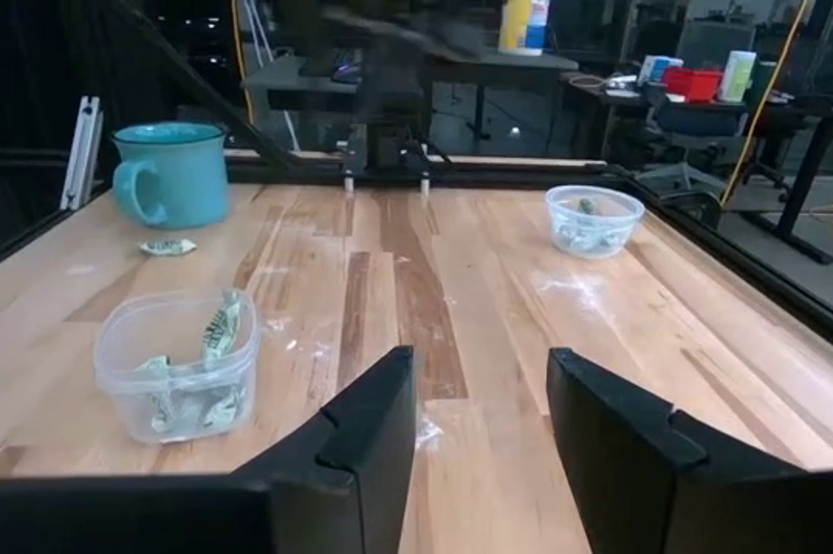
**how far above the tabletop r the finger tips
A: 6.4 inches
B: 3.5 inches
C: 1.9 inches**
A: 6.4 inches

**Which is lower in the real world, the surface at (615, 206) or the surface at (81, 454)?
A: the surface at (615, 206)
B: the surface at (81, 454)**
B: the surface at (81, 454)

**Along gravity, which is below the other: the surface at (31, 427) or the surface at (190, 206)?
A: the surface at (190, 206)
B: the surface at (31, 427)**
B: the surface at (31, 427)

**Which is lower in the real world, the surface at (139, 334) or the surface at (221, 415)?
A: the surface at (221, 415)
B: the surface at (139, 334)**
A: the surface at (221, 415)

